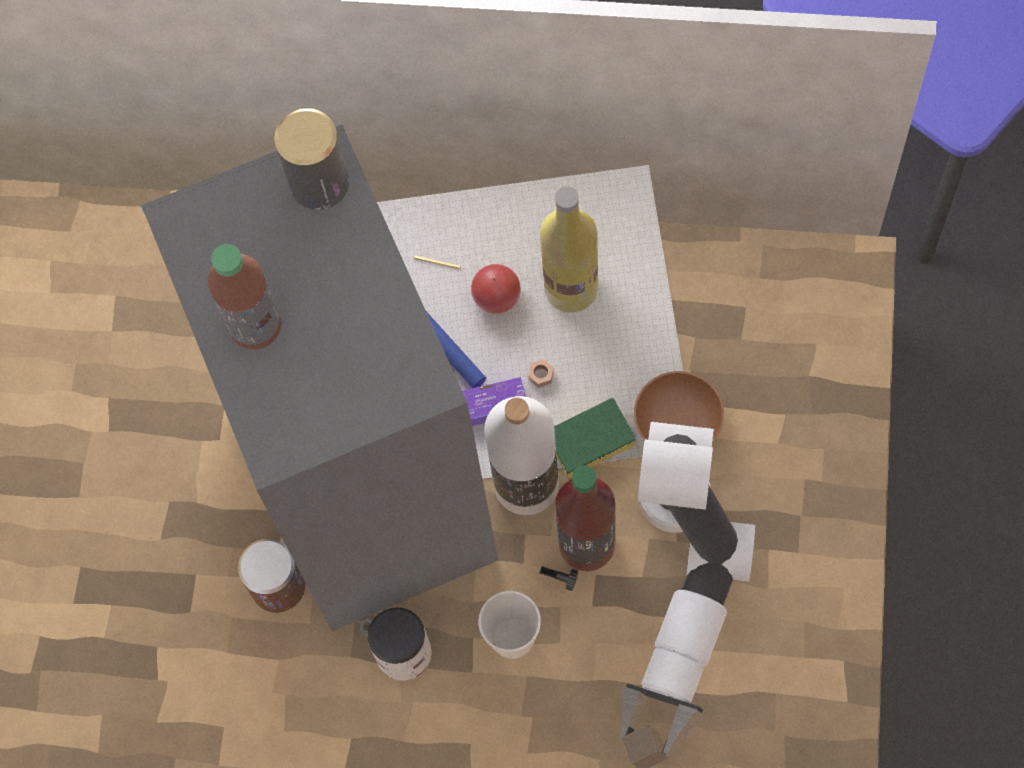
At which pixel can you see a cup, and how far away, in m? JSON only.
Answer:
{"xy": [510, 623], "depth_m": 2.855}

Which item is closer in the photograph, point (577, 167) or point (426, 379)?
point (426, 379)

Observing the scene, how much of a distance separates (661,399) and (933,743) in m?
0.93

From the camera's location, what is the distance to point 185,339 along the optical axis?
3.02 metres

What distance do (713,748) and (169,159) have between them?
50.84 inches

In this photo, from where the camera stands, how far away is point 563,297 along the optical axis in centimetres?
295.6

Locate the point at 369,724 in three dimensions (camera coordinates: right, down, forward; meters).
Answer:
(-0.187, 0.447, 2.821)

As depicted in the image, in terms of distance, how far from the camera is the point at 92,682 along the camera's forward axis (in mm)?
2857

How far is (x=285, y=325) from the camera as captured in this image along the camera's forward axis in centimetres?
232.5

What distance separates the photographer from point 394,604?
287.0 centimetres

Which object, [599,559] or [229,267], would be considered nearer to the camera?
[229,267]

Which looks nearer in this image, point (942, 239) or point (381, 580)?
point (381, 580)

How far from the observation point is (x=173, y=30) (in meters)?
2.98

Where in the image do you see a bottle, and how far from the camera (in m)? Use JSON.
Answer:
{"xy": [586, 520], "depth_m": 2.686}

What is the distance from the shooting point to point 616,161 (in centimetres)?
323.8

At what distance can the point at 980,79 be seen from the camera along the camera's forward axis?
11.151ft

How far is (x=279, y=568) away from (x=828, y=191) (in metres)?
1.06

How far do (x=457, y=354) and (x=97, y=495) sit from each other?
530 mm

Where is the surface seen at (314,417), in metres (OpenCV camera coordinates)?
(-0.210, 0.036, 2.288)
